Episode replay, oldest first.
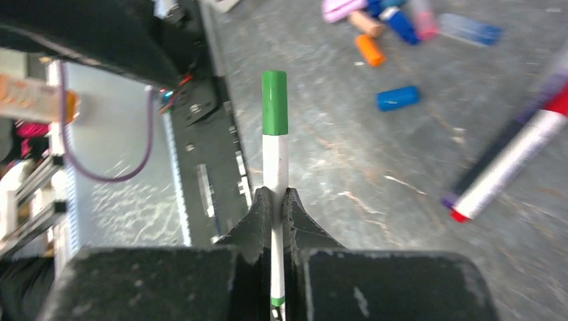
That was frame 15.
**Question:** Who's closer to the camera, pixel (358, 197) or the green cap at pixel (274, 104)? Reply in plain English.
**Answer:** Between pixel (358, 197) and the green cap at pixel (274, 104), the one closer to the camera is the green cap at pixel (274, 104).

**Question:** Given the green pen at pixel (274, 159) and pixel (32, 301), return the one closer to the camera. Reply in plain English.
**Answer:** In the comparison between the green pen at pixel (274, 159) and pixel (32, 301), the closer to the camera is the green pen at pixel (274, 159).

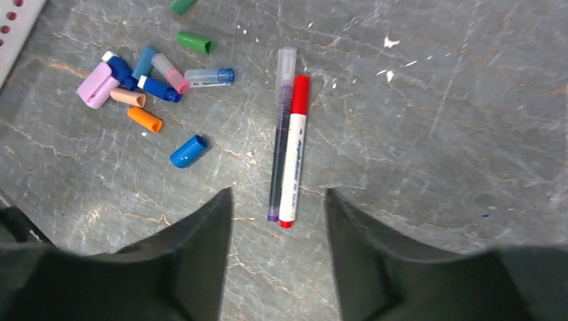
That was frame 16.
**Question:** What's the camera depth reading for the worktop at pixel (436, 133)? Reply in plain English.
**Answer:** The z-distance from the camera to the worktop at pixel (436, 133) is 21.5cm.

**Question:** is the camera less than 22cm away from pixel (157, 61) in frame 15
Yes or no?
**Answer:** yes

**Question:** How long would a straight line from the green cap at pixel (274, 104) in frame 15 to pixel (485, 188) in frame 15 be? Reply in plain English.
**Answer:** The direct distance between the green cap at pixel (274, 104) in frame 15 and pixel (485, 188) in frame 15 works out to 16.7cm.

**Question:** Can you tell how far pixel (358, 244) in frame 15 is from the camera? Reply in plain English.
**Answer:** From where the picture was taken, pixel (358, 244) in frame 15 is about 25.9cm away.

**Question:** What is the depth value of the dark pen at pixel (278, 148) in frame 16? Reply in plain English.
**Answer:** The dark pen at pixel (278, 148) in frame 16 sits 23.4cm from the camera.

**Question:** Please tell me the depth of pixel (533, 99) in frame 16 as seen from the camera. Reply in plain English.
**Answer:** The distance from the camera to pixel (533, 99) in frame 16 is 20.0cm.

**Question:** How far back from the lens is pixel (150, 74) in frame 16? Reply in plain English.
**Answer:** In camera coordinates, pixel (150, 74) in frame 16 has a depth of 26.6cm.

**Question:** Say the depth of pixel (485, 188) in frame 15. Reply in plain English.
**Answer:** The estimated depth of pixel (485, 188) in frame 15 from the camera is 20.2cm.

